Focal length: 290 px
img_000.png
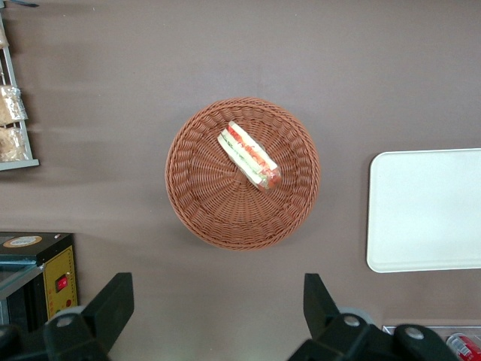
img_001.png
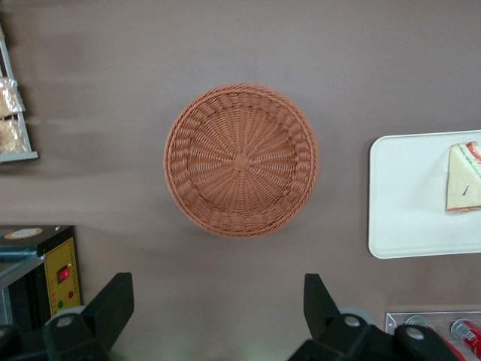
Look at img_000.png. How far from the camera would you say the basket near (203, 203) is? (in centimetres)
60.2 cm.

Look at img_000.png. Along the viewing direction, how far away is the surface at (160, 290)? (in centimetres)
64.8 cm.

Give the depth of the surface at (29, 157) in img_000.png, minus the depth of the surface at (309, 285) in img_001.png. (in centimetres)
43.5 cm.

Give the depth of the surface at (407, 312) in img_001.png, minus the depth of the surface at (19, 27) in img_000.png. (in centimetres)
11.0 cm.

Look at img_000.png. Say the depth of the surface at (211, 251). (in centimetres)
63.3 cm.

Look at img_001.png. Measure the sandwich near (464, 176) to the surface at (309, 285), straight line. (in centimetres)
60.2 cm.

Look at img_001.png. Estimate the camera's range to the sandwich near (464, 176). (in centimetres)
57.3 cm.

